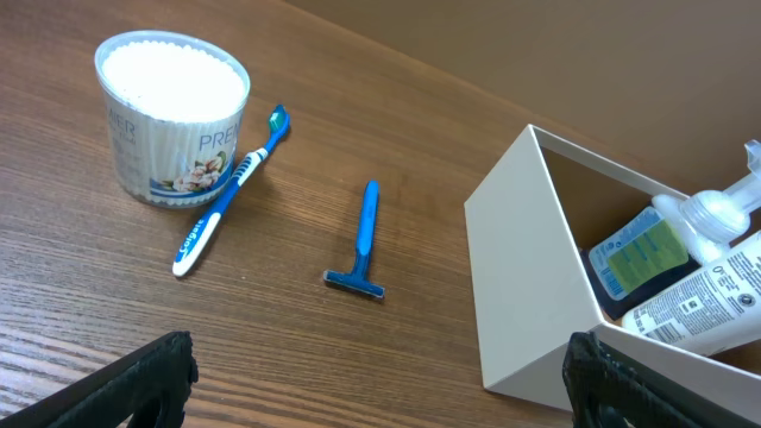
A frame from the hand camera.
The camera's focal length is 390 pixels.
The TCP, moving up or down in the tool frame to center on the container at (173, 153), needs to go 0.7 cm up.
The gap from the gripper tips to the blue toothbrush at (199, 235) is around 18.6 cm.
To line the gripper up with the container at (173, 153), it needs to move 11.9 cm to the left.
